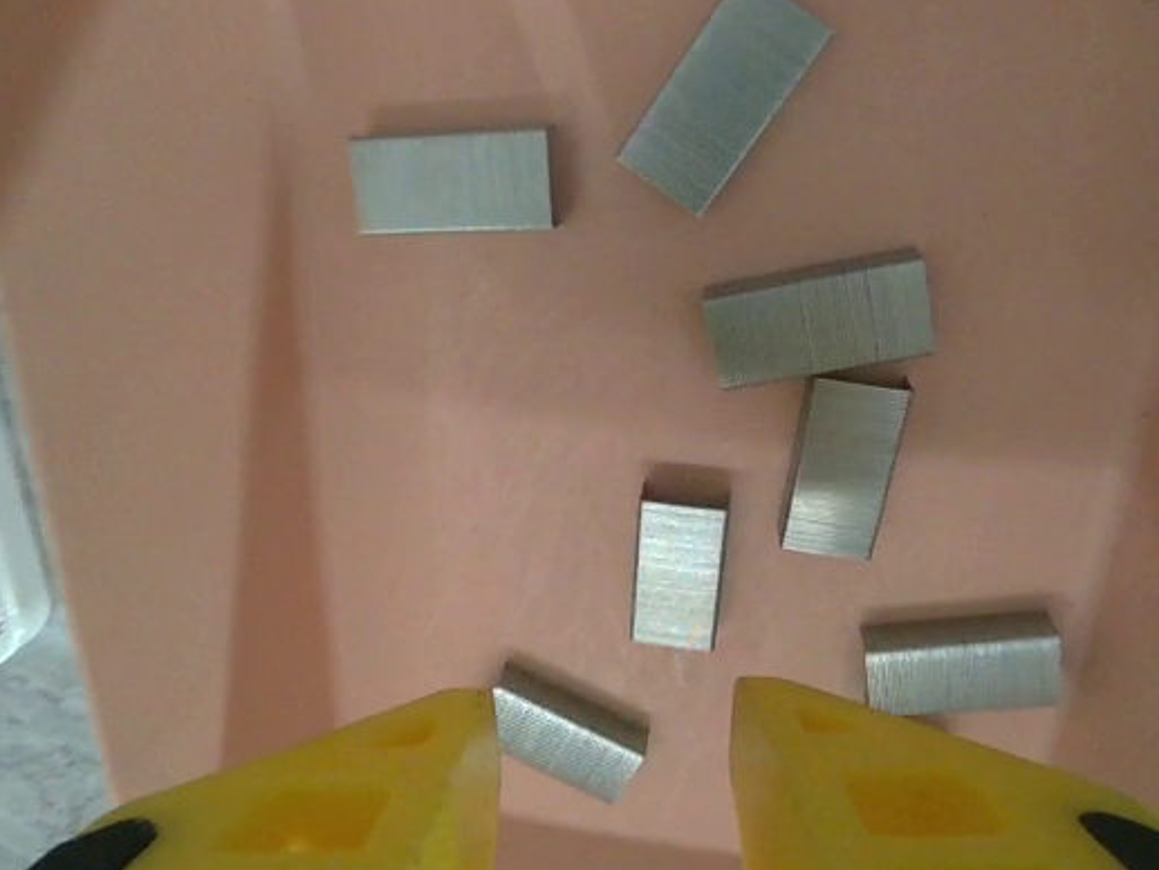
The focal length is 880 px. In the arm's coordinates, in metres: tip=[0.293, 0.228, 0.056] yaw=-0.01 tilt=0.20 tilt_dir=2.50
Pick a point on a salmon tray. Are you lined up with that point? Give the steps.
Salmon tray: pixel (155, 440)
Where the gripper would land: (652, 565)
Error right in the image ≈ -0.055 m
Error up in the image ≈ 0.027 m
Image right, in the arm's axes = (cos(yaw), sin(yaw)) = (cos(-0.01), sin(-0.01)) = (1.000, -0.010)
Image up, in the arm's axes = (-sin(yaw), cos(yaw)) = (0.010, 1.000)
Move = error right × image right + error up × image up = -0.055 × (1.000, -0.010) + 0.027 × (0.010, 1.000) = (-0.055, 0.028) m
New position = tip + move = (0.293, 0.228) + (-0.055, 0.028) = (0.238, 0.256) m
Length of the move = √((-0.055)² + 0.028²) = 0.062 m
Lined up (within 0.02 m)? 0.062 ≥ 0.02, so no
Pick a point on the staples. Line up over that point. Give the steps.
Staples: pixel (814, 315)
Where the gripper would land: (652, 565)
Error right in the image ≈ 0.021 m
Error up in the image ≈ 0.037 m
Image right, in the arm's axes = (cos(yaw), sin(yaw)) = (cos(-0.01), sin(-0.01)) = (1.000, -0.010)
Image up, in the arm's axes = (-sin(yaw), cos(yaw)) = (0.010, 1.000)
Move = error right × image right + error up × image up = 0.021 × (1.000, -0.010) + 0.037 × (0.010, 1.000) = (0.021, 0.037) m
New position = tip + move = (0.293, 0.228) + (0.021, 0.037) = (0.314, 0.265) m
Length of the move = √(0.021² + 0.037²) = 0.043 m
Lined up before the move (within 0.02 m)? 0.043 ≥ 0.02, so no
